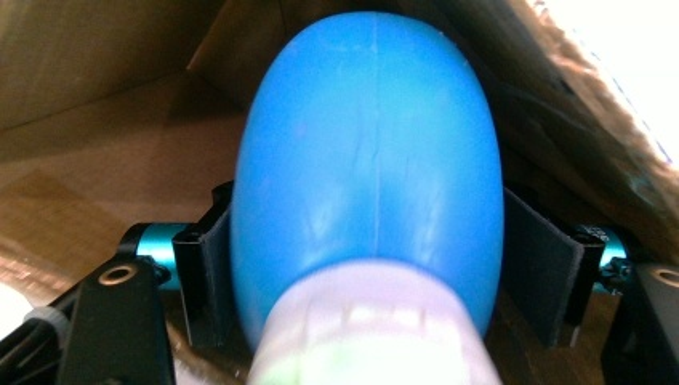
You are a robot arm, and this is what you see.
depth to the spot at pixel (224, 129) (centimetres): 17.9
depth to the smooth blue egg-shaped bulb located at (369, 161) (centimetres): 6.2
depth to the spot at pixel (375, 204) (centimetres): 6.0
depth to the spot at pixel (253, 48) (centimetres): 20.1
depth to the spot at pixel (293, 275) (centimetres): 6.0
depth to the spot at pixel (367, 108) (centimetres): 6.4
